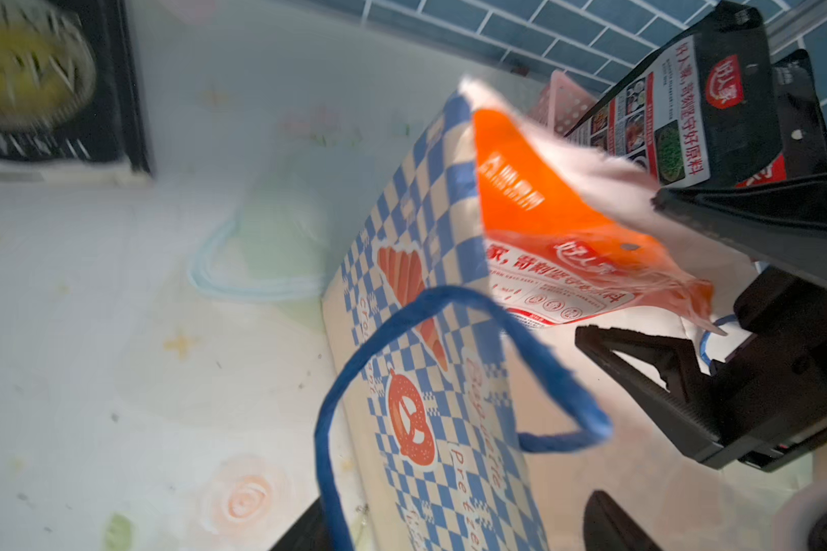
How much should the end effector move right or left, up or down, and forward or back to get to the dark book? Answer in centimetres. Answer in JSON. Positive means right and up and forward.
Answer: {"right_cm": -29.1, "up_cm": 8.9, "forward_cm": 22.0}
